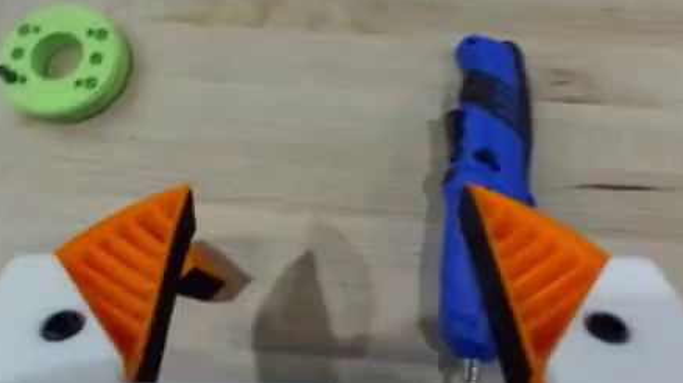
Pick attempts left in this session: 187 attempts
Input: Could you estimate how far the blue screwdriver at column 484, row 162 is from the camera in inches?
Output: 13.6
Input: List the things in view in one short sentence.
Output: A green ring with holes, a blue powered screwdriver, a small orange and black object, and two orange and white gripper fingers are seen over a wooden surface.
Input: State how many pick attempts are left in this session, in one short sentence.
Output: There are 187 attempts left in this session.
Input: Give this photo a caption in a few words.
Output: Gripper above a workbench with a tool
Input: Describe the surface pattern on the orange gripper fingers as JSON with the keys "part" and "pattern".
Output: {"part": "orange gripper fingers", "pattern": "parallel ridges"}
